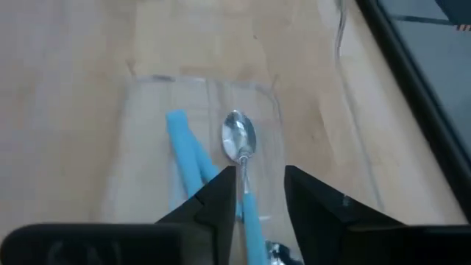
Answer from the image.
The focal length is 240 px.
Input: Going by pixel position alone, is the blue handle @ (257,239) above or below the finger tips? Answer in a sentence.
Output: The blue handle @ (257,239) appears below the finger tips in the picture.
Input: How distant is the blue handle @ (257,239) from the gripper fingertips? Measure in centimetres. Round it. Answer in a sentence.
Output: The distance from the fingertips to the blue handle @ (257,239) is 8 cm.
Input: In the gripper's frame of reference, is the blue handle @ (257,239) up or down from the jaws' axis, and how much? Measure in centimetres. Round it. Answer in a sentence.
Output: The gripper's vertical error to the blue handle @ (257,239), expressed in its own frame, is 7 cm down.
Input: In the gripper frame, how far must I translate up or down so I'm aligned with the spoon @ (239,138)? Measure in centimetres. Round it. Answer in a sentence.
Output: The gripper's vertical error to the spoon @ (239,138), expressed in its own frame, is 2 cm down.
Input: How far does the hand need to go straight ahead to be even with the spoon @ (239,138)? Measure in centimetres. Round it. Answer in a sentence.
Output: The forward offset of the spoon @ (239,138) from the gripper's fingertips along the tool axis is 10 cm.
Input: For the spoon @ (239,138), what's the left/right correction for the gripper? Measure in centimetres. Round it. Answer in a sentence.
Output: I need to move sideways to line up with the spoon @ (239,138), and the move is 1 cm left.
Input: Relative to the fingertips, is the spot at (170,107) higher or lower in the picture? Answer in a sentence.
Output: The spot at (170,107) is higher in the picture.
